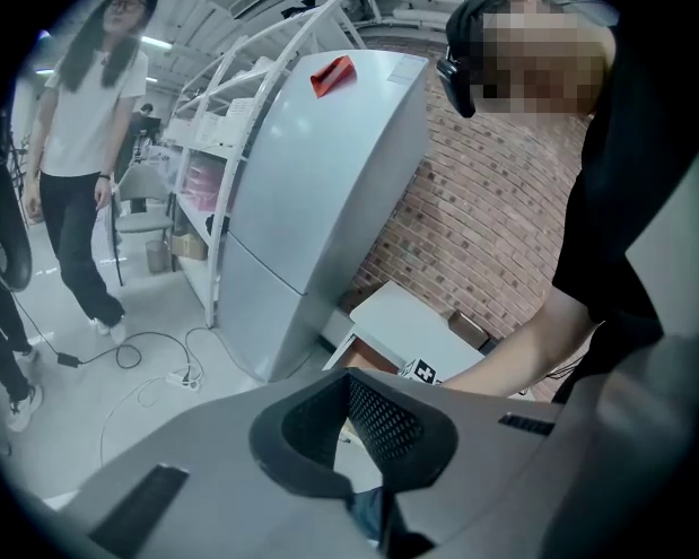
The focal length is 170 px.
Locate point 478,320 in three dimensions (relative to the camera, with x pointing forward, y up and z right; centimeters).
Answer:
(86.8, -24.1, 76.9)

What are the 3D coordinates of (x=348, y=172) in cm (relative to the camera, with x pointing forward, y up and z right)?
(42.5, 29.7, -0.2)

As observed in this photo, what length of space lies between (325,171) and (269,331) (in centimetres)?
65.8

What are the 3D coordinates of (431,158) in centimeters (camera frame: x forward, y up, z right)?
(81.7, 70.3, 48.3)

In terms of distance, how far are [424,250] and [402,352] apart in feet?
2.150

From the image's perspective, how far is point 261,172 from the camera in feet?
1.763

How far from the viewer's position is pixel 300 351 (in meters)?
1.030

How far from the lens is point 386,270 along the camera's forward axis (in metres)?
1.059

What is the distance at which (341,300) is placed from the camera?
1.232 metres

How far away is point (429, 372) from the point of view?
33.6 cm

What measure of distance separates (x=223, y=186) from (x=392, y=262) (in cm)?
97.9

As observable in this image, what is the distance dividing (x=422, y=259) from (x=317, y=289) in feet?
2.134

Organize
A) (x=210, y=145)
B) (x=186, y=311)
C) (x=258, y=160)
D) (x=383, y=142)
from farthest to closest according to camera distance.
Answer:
(x=186, y=311) → (x=210, y=145) → (x=258, y=160) → (x=383, y=142)

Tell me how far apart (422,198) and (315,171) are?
2.281ft

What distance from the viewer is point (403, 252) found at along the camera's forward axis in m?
0.996

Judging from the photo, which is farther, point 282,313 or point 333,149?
point 282,313

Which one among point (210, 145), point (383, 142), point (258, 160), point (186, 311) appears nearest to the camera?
point (383, 142)

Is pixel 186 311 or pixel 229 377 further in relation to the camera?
pixel 186 311

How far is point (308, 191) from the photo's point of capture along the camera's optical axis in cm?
47.9

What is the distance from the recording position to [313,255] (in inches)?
20.52

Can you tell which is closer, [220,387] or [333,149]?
[333,149]

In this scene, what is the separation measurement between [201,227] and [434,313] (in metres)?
1.412

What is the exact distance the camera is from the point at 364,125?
0.375 meters
